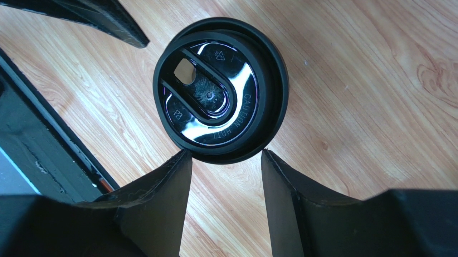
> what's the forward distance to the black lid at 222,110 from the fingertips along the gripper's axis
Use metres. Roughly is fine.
0.01 metres
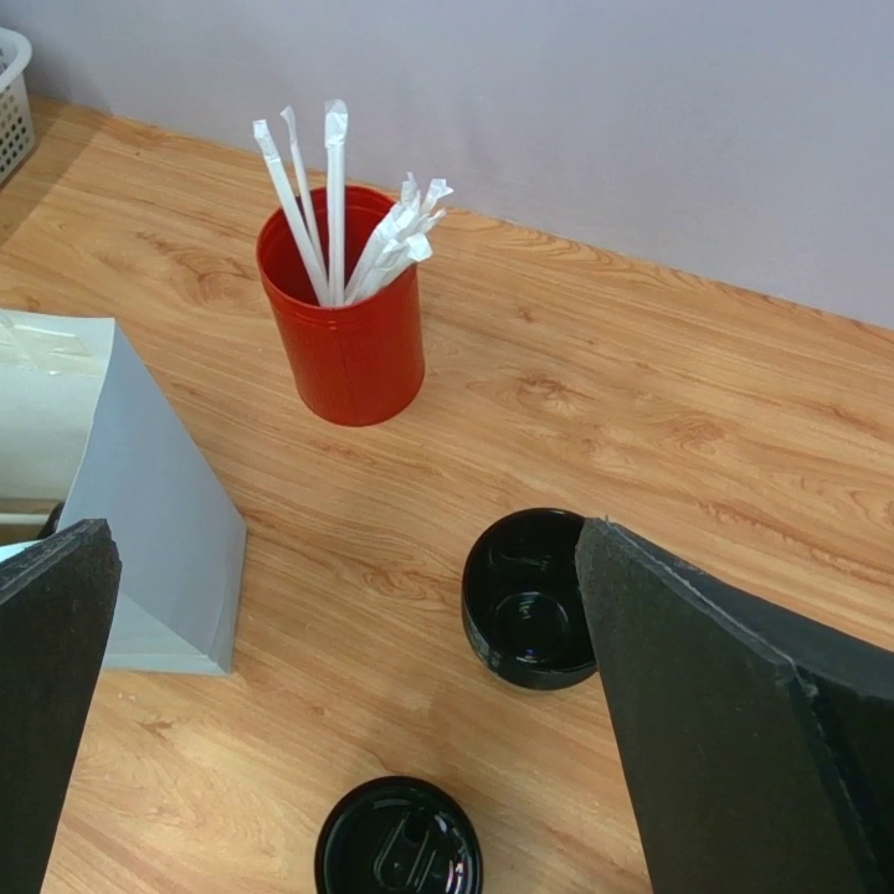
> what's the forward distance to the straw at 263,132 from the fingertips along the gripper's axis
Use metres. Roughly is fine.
0.40 metres
